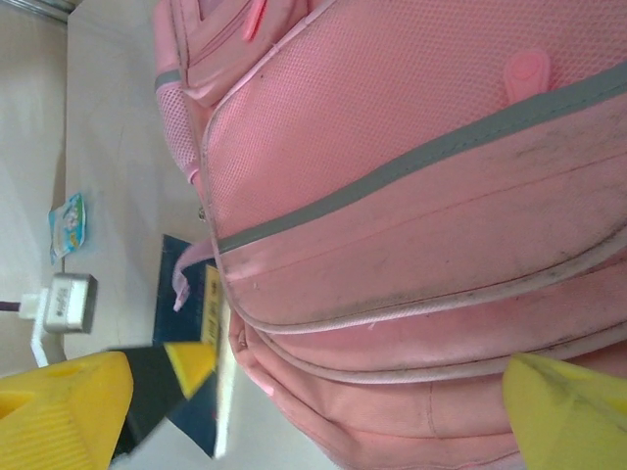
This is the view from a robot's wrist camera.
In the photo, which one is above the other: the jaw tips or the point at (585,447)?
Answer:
the jaw tips
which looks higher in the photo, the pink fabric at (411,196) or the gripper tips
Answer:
the pink fabric at (411,196)
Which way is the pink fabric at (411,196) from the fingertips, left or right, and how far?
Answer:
right: 35 mm
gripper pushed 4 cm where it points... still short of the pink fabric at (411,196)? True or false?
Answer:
true
